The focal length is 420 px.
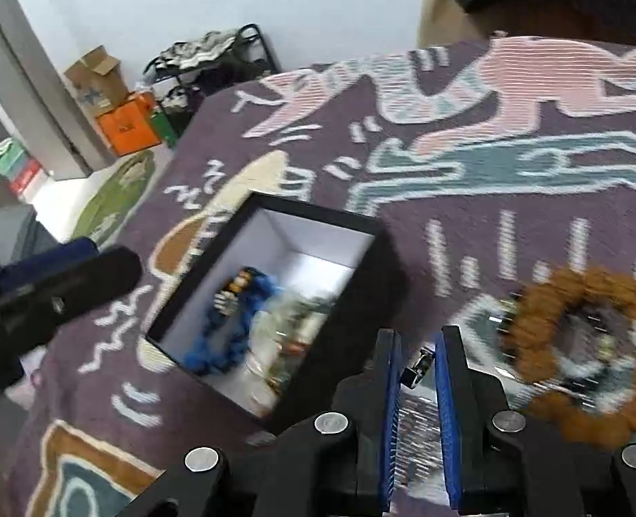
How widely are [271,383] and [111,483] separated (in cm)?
14.9

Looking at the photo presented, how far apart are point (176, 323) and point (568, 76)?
0.374m

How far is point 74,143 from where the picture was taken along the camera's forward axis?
8.079 feet

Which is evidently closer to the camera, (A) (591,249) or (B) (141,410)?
(A) (591,249)

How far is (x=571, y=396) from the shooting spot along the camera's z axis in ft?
0.522

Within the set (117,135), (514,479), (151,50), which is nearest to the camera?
(514,479)

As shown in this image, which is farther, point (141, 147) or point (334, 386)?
point (141, 147)

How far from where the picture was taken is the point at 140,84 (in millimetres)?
1790

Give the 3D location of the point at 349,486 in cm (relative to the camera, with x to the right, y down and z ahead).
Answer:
(0.4, 4.0, 6.6)

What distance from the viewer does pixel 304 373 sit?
184 millimetres

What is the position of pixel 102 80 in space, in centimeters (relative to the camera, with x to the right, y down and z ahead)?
(-130.9, -97.2, 206.3)

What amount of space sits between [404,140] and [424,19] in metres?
0.317

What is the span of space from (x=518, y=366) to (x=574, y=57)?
304 millimetres

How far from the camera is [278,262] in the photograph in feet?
0.984

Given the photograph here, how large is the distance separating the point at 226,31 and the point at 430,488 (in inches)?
77.84

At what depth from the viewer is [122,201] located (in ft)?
6.981

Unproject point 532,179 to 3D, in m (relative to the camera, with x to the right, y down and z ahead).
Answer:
(0.146, -0.055, 0.260)

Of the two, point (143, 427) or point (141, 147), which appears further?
point (141, 147)

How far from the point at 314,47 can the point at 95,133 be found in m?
1.636

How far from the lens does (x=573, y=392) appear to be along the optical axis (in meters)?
0.167

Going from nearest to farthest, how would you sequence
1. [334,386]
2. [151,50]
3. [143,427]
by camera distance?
[334,386], [143,427], [151,50]

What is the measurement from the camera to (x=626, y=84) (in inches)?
10.97

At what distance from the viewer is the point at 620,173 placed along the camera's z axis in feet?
0.759
